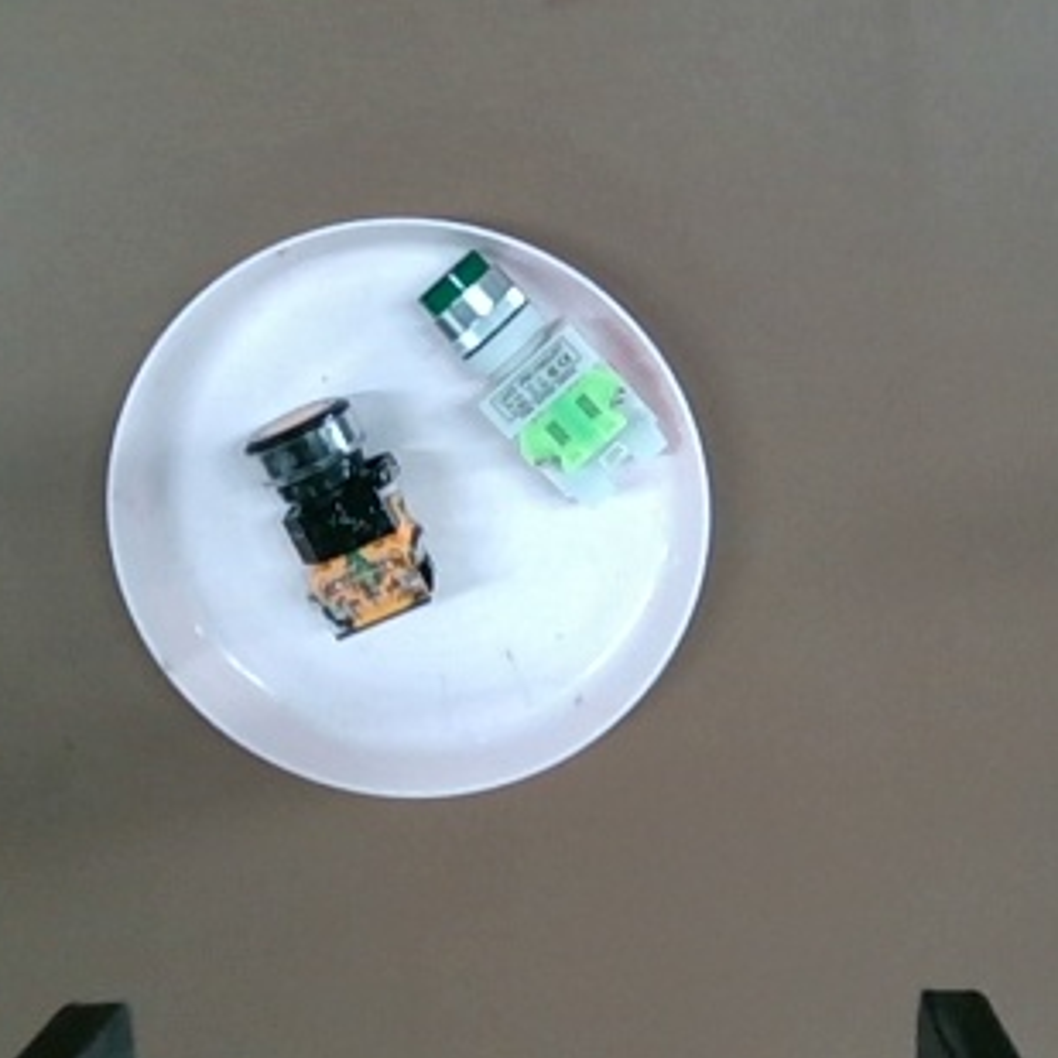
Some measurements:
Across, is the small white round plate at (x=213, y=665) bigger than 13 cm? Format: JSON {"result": true}
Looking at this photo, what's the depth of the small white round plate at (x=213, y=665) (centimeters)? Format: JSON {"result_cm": 43.0}
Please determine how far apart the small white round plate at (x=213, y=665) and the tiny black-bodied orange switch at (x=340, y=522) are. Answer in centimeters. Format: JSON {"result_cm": 7.5}
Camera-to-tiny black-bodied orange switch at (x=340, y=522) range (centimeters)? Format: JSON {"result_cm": 39.6}
